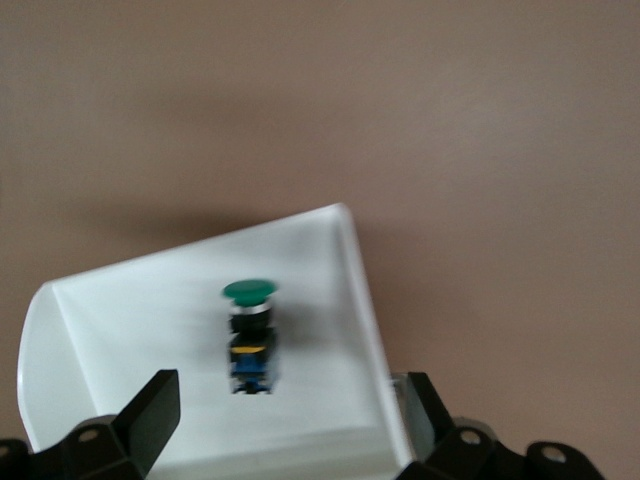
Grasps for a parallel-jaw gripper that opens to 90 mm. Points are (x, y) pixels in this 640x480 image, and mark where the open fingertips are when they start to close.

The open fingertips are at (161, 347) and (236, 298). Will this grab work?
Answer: No

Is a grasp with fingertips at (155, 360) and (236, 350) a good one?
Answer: No

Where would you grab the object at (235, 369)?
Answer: [[219, 335], [285, 334]]

